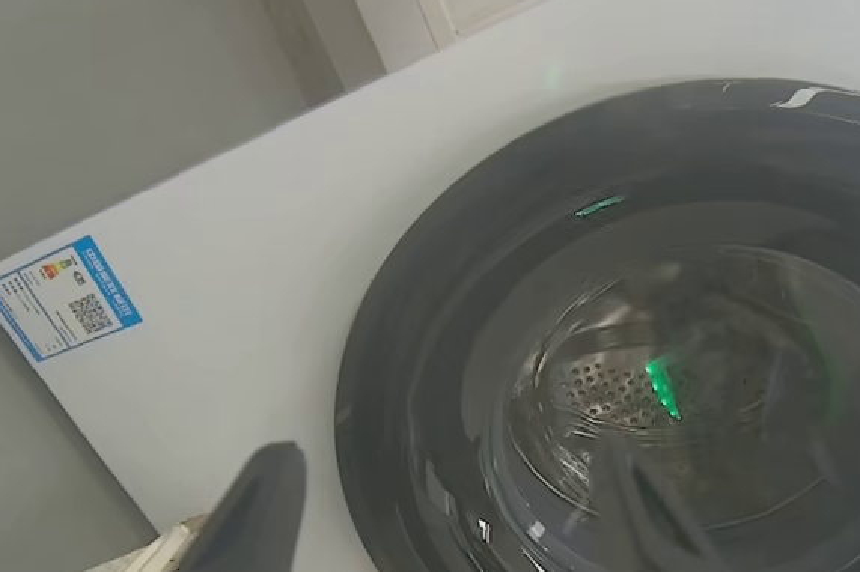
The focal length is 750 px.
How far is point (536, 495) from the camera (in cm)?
56.3
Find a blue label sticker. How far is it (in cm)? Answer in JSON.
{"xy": [64, 301], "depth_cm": 51.2}
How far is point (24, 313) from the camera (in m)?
0.523
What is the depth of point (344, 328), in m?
0.489
